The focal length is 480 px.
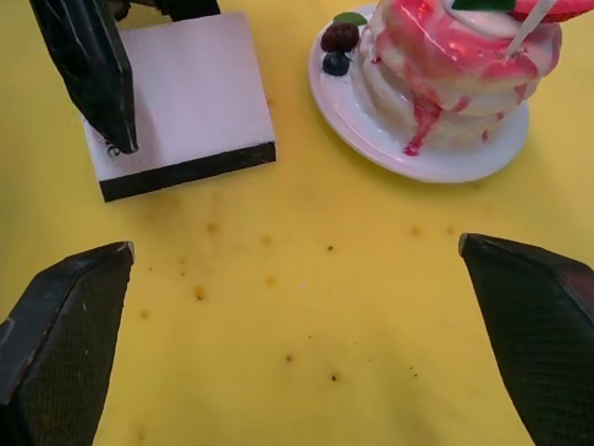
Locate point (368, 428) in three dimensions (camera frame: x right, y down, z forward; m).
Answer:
(0.028, 0.083, 0.197)

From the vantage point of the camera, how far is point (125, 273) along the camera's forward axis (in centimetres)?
9.8

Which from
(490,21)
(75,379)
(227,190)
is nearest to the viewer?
(75,379)

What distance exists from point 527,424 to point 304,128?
0.19 metres

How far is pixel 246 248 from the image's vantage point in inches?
8.57

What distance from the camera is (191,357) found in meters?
0.19

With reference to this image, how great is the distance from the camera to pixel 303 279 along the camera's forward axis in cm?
21.7

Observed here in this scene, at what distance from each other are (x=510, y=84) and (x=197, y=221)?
145 mm

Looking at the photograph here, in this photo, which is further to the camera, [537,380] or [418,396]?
[418,396]

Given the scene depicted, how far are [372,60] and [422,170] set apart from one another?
58mm

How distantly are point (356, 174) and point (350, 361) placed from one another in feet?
0.31

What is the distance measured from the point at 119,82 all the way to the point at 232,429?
0.14 m

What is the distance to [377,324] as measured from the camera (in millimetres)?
216

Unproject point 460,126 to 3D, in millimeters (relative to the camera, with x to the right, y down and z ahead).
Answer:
(74, -44, 221)

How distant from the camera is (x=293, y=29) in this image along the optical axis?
0.28 meters

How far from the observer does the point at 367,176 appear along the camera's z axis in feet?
0.82

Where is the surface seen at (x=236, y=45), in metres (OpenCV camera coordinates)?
(-0.030, -0.086, 0.227)

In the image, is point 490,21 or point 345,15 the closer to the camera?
point 490,21

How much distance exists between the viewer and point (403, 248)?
0.24 meters

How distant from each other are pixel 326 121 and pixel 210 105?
6.8cm

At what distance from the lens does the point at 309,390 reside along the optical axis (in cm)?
19.8

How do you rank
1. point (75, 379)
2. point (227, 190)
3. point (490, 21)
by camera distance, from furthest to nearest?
point (227, 190) → point (490, 21) → point (75, 379)
